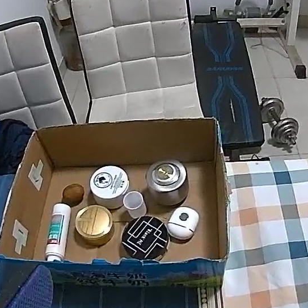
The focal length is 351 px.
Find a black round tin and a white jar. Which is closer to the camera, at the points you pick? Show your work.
Black round tin: pixel (145, 235), depth ≈ 51.6 cm
White jar: pixel (108, 183), depth ≈ 56.8 cm
Compare the depths: 51.6 < 56.8
Closer to the camera: black round tin
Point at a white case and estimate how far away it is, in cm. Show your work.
Location: (184, 223)
Opposite edges: (174, 239), (191, 208)
Apparent size = √((191 - 174)² + (239 - 208)²) = 35 px
Real size ≈ 5.6 cm
Distance from the camera = focal length × real size / apparent size = 351 × 5.6 / 35 = 56.2 cm
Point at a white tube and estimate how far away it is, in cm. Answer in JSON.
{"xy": [57, 231], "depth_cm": 51.8}
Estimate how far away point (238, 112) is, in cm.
153.8
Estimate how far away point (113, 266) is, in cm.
41.7
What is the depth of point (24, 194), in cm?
52.4
